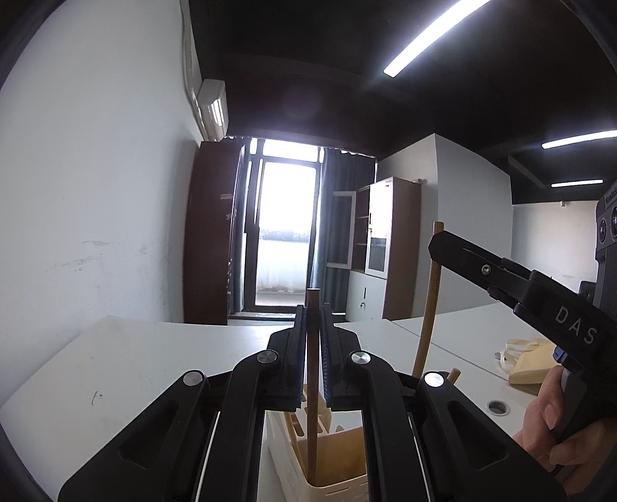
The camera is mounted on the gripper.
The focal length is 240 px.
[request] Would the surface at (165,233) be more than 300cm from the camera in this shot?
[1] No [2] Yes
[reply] [1] No
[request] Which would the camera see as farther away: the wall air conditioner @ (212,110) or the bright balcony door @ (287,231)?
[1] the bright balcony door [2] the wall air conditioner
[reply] [1] the bright balcony door
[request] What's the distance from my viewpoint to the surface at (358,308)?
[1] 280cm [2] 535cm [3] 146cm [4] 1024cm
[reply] [1] 280cm
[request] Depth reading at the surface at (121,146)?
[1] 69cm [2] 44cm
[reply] [1] 69cm
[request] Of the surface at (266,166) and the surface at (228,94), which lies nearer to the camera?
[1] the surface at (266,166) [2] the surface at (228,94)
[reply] [2] the surface at (228,94)
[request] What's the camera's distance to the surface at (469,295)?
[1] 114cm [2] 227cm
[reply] [2] 227cm
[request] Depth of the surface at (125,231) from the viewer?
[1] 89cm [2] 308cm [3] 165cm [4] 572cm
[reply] [1] 89cm
